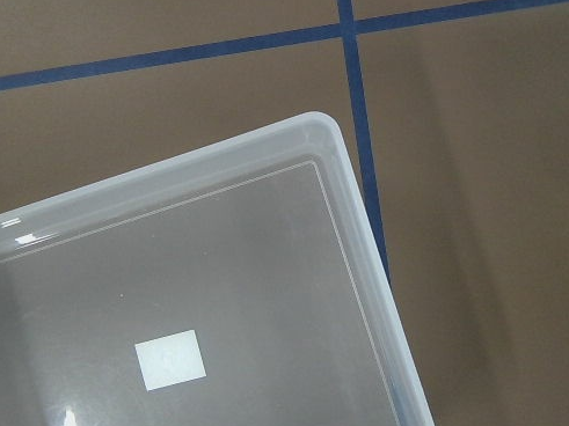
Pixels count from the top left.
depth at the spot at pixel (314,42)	38.4 cm.
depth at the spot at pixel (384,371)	38.3 cm.
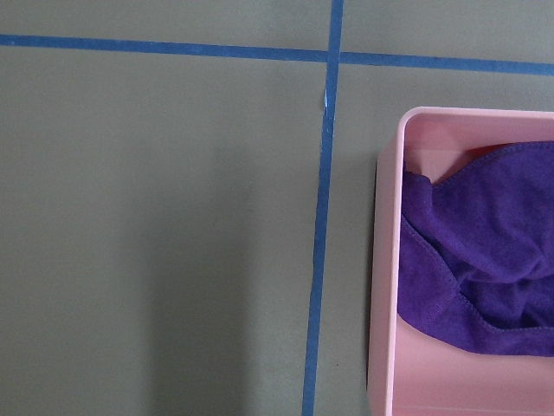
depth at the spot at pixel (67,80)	35.9 cm.
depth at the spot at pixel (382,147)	35.0 cm.
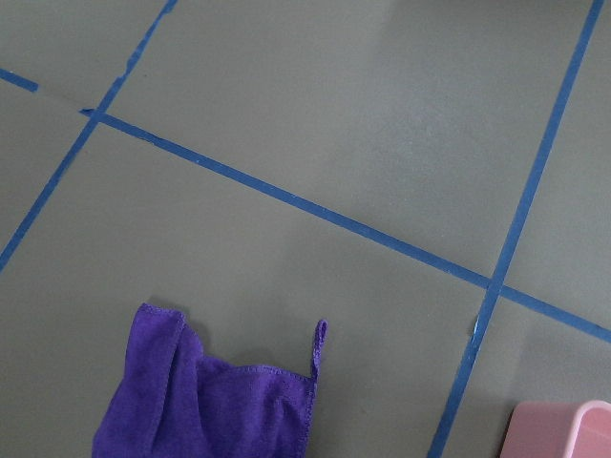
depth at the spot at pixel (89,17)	45.8 cm.
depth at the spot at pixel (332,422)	35.5 cm.
